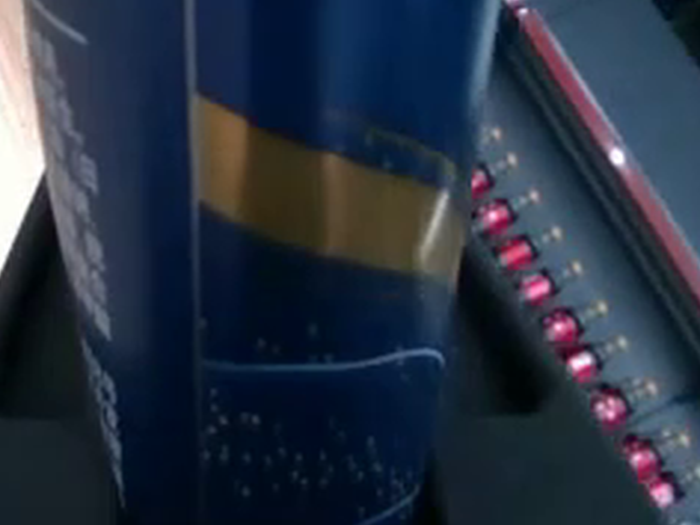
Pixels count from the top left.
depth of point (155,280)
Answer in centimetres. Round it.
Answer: About 6 centimetres.
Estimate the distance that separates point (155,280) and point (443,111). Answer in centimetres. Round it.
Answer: About 2 centimetres.
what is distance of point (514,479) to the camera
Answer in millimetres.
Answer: About 79 millimetres.
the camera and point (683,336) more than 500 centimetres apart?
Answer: No.
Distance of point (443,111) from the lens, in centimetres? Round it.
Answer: About 6 centimetres.
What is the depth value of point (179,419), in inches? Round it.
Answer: About 3 inches.
